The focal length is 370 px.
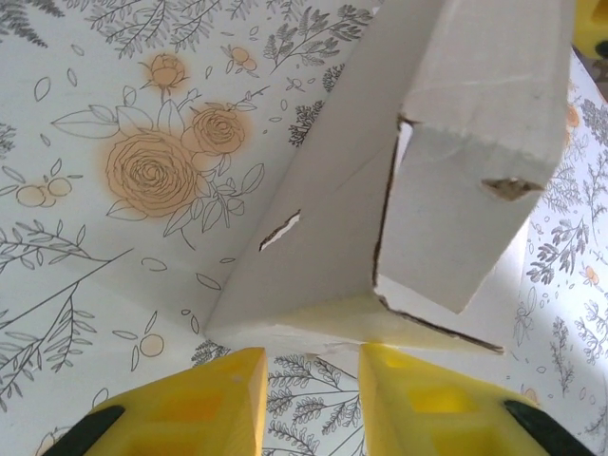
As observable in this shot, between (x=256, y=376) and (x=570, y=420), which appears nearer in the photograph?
(x=256, y=376)

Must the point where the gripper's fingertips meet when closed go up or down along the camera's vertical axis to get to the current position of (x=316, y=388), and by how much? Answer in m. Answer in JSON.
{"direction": "down", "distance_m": 0.043}

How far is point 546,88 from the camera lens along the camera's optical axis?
0.223 feet

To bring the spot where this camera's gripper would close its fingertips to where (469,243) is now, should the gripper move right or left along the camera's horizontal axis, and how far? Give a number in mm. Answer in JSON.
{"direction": "right", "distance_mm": 29}

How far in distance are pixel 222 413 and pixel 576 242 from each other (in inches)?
13.93

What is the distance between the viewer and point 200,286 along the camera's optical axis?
0.168m

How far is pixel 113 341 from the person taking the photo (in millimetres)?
147

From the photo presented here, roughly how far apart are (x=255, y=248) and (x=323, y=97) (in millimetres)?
118

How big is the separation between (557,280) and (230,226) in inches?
10.26

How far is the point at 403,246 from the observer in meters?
0.073

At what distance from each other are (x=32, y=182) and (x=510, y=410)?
0.583ft

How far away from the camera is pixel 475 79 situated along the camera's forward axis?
6.9 cm

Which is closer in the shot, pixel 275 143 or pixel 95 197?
pixel 95 197

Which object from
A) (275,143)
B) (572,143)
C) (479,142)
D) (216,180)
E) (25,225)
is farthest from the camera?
(572,143)

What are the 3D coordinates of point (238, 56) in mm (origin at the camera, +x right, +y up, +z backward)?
(-39, 99, -212)

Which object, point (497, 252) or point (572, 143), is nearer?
point (497, 252)

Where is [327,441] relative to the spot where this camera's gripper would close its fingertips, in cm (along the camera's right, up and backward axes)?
(0.8, -6.7, -8.1)

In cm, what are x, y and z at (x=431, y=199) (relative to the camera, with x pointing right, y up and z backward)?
(2.3, 0.5, -6.8)

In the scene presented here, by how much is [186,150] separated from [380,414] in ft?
0.505

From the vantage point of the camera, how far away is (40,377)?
0.134m

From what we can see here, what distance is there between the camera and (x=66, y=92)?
16.5 centimetres

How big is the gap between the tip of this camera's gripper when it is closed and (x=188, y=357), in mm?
86

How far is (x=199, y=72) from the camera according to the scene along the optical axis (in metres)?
0.198

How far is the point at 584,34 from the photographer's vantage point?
104mm

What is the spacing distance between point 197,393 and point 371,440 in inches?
1.53

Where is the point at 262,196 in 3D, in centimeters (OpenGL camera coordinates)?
(-2.3, 1.7, -19.4)

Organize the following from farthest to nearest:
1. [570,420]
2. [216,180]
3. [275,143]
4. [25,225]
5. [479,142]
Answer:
[570,420] > [275,143] > [216,180] > [25,225] > [479,142]
